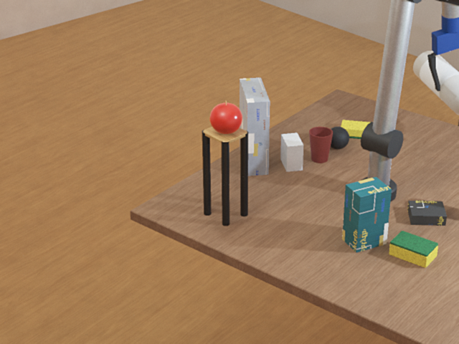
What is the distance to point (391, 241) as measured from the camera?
2.207m

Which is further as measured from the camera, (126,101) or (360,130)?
(126,101)

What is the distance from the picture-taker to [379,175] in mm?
2406

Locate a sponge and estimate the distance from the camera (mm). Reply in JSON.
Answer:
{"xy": [413, 249], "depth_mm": 2180}

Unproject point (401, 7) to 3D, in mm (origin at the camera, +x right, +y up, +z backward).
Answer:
(412, 393, -2216)

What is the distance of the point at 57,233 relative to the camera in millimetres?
3843

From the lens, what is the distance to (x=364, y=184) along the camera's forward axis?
2.207m

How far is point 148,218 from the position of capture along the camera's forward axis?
2.376 m

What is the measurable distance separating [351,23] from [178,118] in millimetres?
1593

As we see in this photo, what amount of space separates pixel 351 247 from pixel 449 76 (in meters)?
0.650

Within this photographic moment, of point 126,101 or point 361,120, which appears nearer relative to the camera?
point 361,120

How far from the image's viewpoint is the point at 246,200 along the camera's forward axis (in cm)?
235.7

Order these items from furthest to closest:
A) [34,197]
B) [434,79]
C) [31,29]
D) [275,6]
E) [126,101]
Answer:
[275,6], [31,29], [126,101], [34,197], [434,79]

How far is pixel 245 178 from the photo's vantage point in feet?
7.627

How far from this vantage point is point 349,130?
9.007ft

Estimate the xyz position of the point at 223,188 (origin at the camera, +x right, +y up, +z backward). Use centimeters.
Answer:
(-1.5, -4.0, -228.8)

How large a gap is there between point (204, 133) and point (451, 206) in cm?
68.4

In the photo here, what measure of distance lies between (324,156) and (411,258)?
517mm
